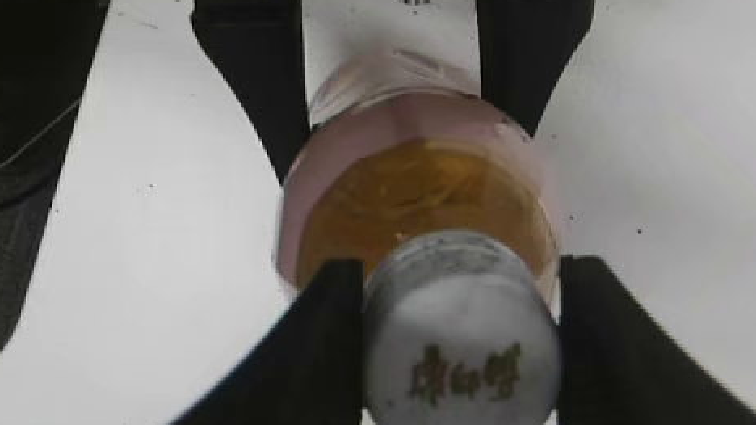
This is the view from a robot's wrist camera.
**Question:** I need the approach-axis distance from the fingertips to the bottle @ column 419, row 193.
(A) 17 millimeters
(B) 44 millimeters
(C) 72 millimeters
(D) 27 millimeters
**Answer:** (D)

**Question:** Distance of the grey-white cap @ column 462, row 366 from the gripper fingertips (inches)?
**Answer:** 0.6 inches

